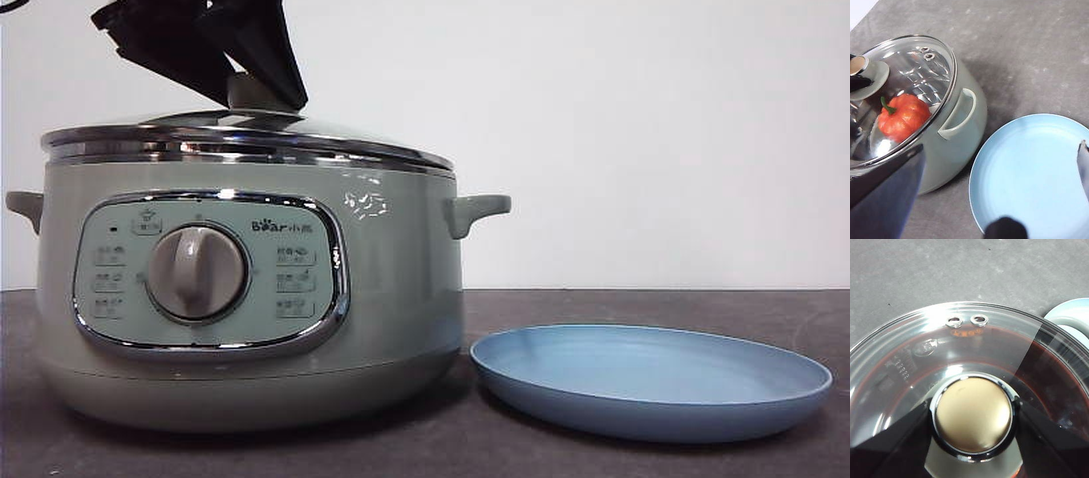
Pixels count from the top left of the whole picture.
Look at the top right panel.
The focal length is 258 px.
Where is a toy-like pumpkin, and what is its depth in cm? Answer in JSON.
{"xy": [903, 117], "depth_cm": 38.4}
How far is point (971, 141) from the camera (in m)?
0.387
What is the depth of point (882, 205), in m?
0.091
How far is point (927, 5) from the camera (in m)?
0.789
